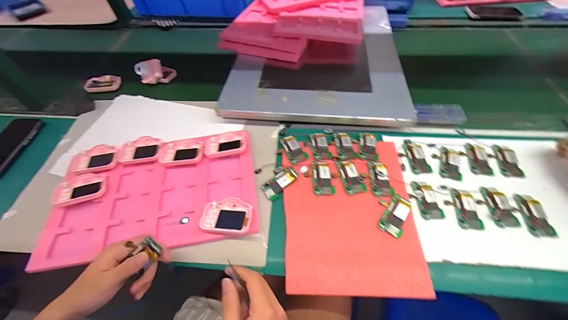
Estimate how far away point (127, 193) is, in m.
0.445
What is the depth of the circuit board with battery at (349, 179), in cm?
45.3
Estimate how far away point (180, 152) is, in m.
0.491
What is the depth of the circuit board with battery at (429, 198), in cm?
43.1
